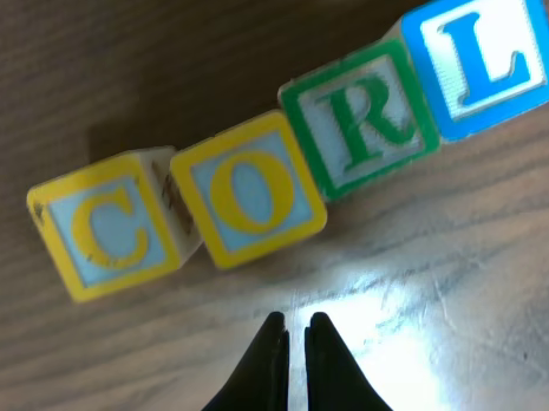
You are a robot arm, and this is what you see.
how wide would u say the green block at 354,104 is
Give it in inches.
The green block at 354,104: about 1.2 in.

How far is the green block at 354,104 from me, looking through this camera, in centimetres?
The green block at 354,104 sits about 8.6 cm away.

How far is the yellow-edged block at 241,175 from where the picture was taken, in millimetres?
Close to 88 mm.

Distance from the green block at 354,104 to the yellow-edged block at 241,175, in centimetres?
Around 3.0 cm.

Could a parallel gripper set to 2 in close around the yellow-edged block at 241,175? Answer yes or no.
yes

